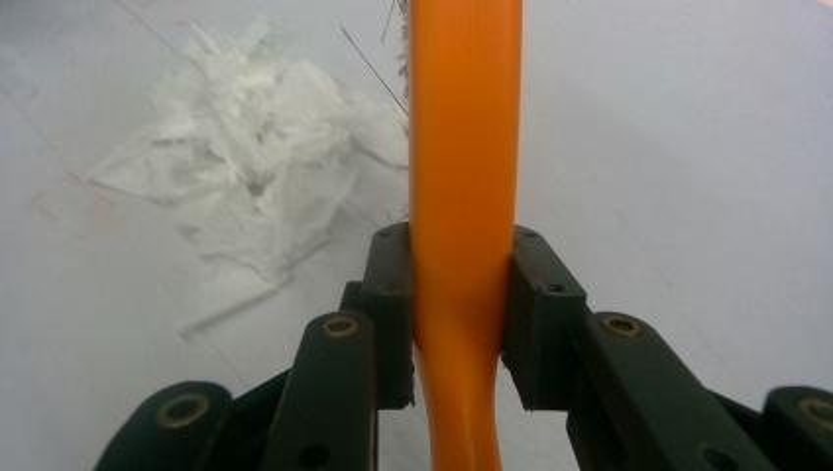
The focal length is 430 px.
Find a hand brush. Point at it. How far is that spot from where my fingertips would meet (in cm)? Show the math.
Where the fingertips would meet: pixel (449, 260), depth ≈ 11.2 cm
Hand brush: pixel (464, 148), depth ≈ 8.5 cm
Forward = object depth - fingertip depth = 8.5 - 11.2 = -2.7 cm
Right of the fingertips ≈ 0.1 cm
Down from the fingertips ≈ -2.4 cm
Total distance = sqrt(forward^2 + right^2 + down^2) = sqrt((-2.7)^2 + 0.1^2 + (-2.4)^2) = 3.6 cm
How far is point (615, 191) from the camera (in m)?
0.22
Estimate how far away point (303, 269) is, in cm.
20.5
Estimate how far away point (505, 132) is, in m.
0.09
